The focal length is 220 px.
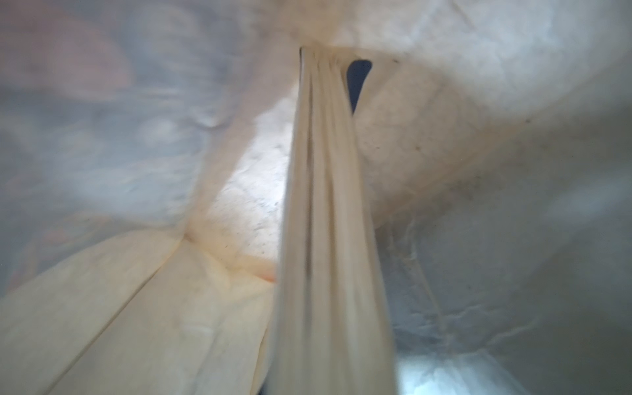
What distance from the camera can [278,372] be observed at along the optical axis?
2.32 inches

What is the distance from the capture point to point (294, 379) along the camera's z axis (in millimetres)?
61

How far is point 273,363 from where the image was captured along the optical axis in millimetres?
61

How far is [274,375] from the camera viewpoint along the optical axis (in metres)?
0.059

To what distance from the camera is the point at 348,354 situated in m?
0.060
